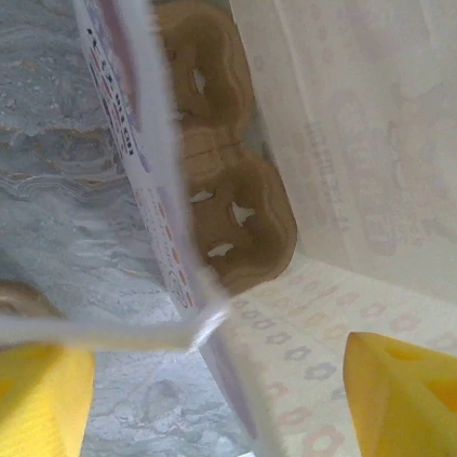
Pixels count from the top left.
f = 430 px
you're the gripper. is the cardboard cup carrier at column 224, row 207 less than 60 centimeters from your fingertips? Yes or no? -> Yes.
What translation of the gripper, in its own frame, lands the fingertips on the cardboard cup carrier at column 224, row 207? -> Right: 0.5 centimeters, down: 8.9 centimeters, forward: 25.0 centimeters.
